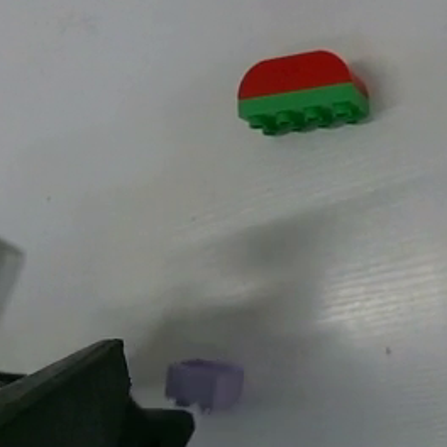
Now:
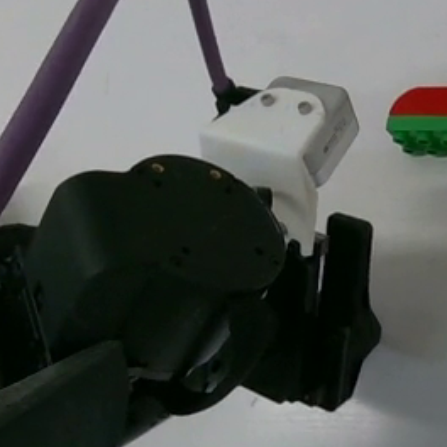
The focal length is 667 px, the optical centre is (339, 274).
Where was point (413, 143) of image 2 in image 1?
[274, 124]
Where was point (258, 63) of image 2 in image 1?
[66, 59]
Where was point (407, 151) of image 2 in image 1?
[268, 134]
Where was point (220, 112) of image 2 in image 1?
moved
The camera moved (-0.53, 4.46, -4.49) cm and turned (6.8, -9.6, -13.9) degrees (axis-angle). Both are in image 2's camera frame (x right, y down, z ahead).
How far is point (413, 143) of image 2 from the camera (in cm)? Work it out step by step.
In image 1: (274, 124)
Lens distortion: small
With the camera's turn undone = (274, 124) rotated by (-6.8, 9.6, 13.9) degrees = (413, 207)
Shift in y = 207 − 143 = 64 px
Pixels from centre = 207 − 274 = -67 px
Depth = (focal length × move down − pixels from centre × move ahead) / shift = (667 × 4.46 − (-67) × (-4.49)) / 64 = (2974.82 − 300.83) / 64 = 2673.99 / 64 = 41.8 cm
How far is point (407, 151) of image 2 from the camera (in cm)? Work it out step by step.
In image 1: (268, 134)
Lens distortion: small
With the camera's turn undone = (268, 134) rotated by (-6.8, 9.6, 13.9) degrees = (405, 215)
Shift in y = 215 − 151 = 64 px
Pixels from centre = 215 − 274 = -59 px
Depth = (focal length × move down − pixels from centre × move ahead) / shift = (667 × 4.46 − (-59) × (-4.49)) / 64 = (2974.82 − 264.91) / 64 = 2709.91 / 64 = 42.3 cm
